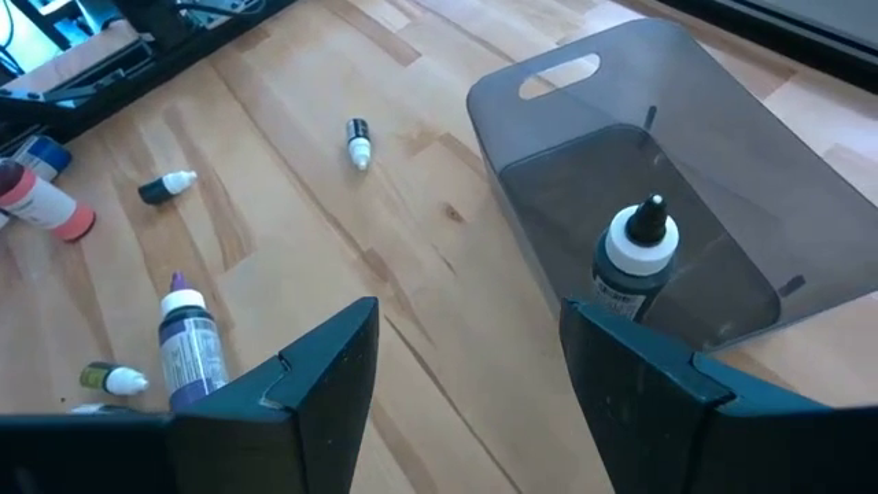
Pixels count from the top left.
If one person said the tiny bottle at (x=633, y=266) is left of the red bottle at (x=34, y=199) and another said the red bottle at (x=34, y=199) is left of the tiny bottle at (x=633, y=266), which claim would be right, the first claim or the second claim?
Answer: the second claim
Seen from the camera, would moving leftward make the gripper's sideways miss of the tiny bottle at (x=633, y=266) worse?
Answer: yes
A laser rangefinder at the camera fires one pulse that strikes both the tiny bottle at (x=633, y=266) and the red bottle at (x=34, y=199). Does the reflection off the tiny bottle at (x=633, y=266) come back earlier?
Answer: yes
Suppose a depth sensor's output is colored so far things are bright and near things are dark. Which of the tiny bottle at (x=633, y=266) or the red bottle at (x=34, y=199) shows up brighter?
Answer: the red bottle
